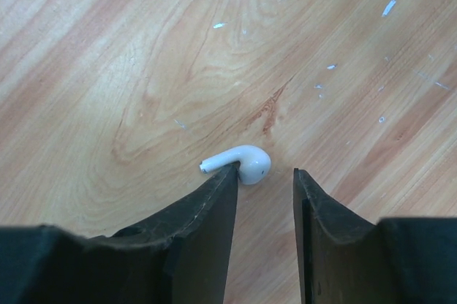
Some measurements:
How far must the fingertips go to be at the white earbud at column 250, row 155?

1.2 centimetres

